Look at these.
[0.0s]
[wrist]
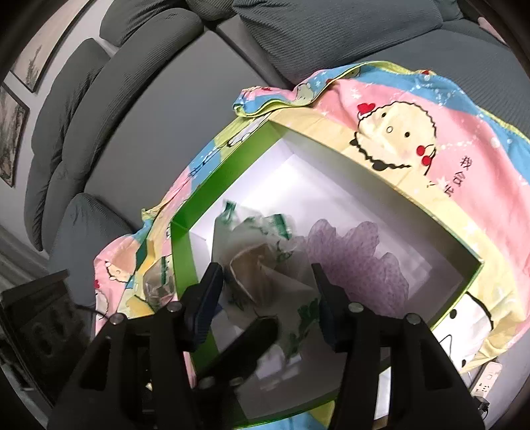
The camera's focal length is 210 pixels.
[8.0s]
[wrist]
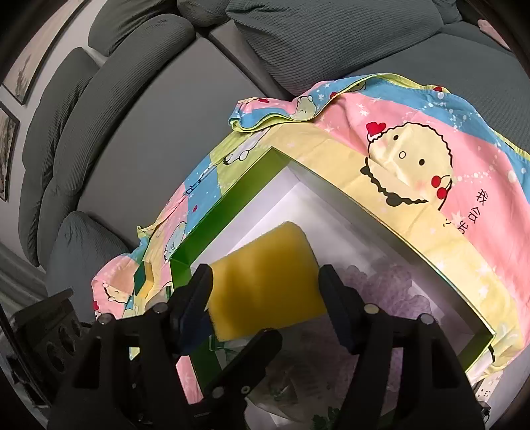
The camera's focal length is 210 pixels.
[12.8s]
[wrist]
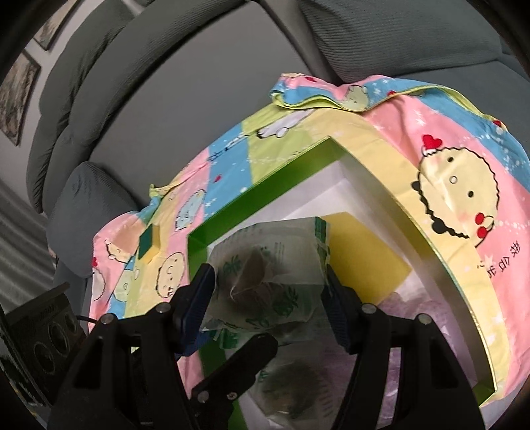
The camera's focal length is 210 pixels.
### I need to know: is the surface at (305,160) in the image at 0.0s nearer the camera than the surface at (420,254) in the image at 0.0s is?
No.

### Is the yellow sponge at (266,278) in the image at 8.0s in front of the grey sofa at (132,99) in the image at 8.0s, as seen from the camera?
Yes.

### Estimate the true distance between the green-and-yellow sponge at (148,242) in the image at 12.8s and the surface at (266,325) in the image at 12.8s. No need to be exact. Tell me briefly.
That's roughly 43 cm.

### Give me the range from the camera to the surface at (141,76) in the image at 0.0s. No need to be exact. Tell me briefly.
Depth: 42 cm.

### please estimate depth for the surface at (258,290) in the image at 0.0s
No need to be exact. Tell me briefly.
The surface at (258,290) in the image at 0.0s sits about 11 cm away.

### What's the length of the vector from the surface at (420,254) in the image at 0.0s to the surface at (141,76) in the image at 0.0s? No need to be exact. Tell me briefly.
That's roughly 73 cm.

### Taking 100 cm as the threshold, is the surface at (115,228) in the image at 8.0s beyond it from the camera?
No.

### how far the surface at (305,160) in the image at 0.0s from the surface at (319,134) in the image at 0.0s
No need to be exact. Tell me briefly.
Estimated: 6 cm.

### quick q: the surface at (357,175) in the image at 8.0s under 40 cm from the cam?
Yes.

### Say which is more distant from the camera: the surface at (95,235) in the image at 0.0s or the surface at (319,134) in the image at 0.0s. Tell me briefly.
The surface at (95,235) in the image at 0.0s is further.

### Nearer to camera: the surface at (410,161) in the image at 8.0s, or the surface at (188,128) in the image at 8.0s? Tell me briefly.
The surface at (410,161) in the image at 8.0s is closer to the camera.

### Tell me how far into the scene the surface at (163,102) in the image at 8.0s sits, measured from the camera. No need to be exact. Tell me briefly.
47 cm.

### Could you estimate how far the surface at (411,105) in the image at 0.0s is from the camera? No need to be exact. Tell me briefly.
Roughly 20 cm.

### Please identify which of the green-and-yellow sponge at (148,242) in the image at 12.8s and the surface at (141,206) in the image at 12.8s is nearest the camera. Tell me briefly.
That's the green-and-yellow sponge at (148,242) in the image at 12.8s.

